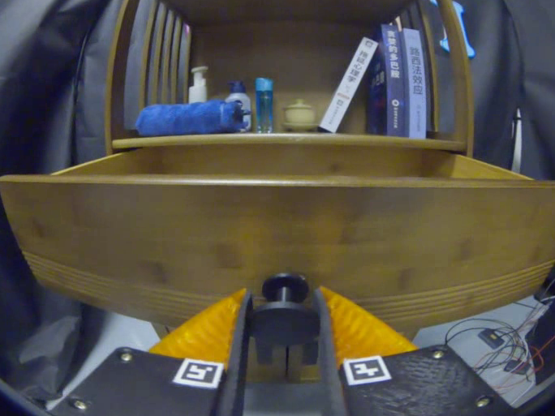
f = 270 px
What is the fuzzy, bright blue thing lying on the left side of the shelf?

It looks like a rolled-up towel.

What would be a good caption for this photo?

A gripper holds the knob of an open wooden drawer beneath a shelf of books and toiletries.

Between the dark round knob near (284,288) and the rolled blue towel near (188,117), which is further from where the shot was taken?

The rolled blue towel.

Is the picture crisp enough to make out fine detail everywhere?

No, the image is somewhat soft and grainy, so fine details are hard to make out.

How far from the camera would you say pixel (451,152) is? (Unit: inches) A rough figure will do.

Around 13 inches.

